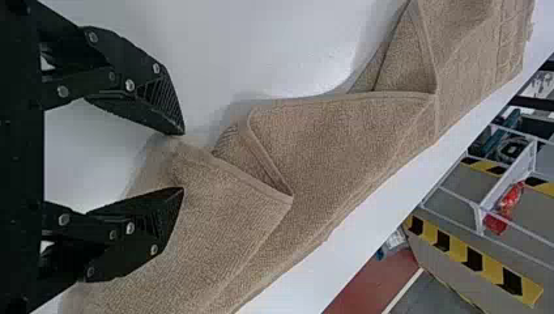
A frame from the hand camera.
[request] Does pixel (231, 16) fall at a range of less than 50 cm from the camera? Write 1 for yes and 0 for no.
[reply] 1
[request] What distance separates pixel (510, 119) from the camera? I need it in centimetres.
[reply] Pixel (510, 119) appears at a camera distance of 210.8 cm.
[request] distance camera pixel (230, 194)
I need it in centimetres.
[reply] The depth of pixel (230, 194) is 21.1 cm.
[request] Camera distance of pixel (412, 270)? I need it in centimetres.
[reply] Pixel (412, 270) appears at a camera distance of 248.6 cm.
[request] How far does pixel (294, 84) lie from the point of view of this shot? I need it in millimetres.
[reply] Looking through the camera, pixel (294, 84) is about 234 mm away.
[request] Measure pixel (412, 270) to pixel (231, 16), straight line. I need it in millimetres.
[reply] In the real scene, pixel (412, 270) and pixel (231, 16) are separated by 2812 mm, point to point.
